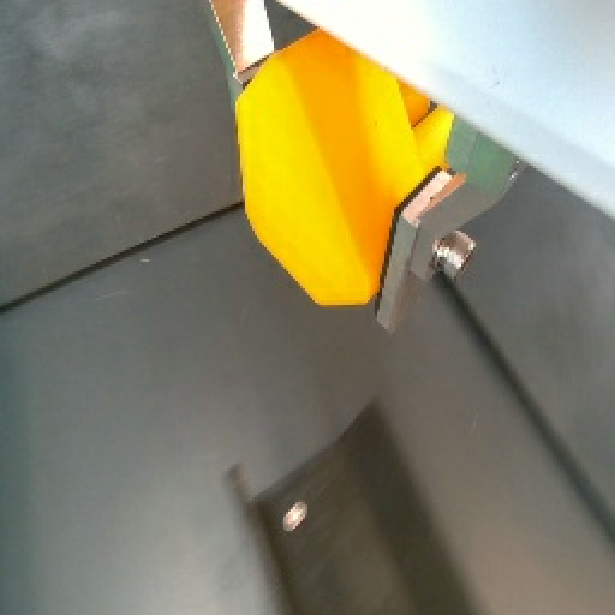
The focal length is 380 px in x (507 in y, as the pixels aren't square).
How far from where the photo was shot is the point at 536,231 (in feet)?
0.98

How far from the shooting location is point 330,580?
0.788 ft

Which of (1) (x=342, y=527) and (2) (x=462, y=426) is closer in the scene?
(1) (x=342, y=527)

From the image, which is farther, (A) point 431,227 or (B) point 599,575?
(B) point 599,575

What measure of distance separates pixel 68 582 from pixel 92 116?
27.4 cm

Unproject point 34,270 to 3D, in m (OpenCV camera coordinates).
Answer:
(-0.233, -0.026, 0.327)

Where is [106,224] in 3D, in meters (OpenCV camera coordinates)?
(-0.176, -0.059, 0.341)

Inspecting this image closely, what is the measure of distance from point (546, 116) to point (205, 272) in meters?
0.32

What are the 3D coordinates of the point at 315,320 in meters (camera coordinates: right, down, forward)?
(0.014, 0.007, 0.331)

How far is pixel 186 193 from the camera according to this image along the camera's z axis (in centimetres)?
36.0

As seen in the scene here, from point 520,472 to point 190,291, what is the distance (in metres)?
0.29

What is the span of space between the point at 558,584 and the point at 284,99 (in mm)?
288

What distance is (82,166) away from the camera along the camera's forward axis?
12.91 inches

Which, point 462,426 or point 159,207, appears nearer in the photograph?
point 462,426

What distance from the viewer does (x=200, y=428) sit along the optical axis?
289 mm

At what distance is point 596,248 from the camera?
27.5 cm

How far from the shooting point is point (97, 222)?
13.33 inches

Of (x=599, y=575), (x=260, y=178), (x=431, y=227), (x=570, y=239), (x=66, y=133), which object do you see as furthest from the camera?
(x=66, y=133)

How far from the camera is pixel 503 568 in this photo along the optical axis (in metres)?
0.25

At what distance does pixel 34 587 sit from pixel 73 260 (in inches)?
7.71

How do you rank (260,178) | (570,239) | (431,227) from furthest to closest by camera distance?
(570,239) → (260,178) → (431,227)

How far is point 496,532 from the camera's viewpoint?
0.854ft

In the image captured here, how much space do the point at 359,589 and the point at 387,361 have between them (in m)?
0.13
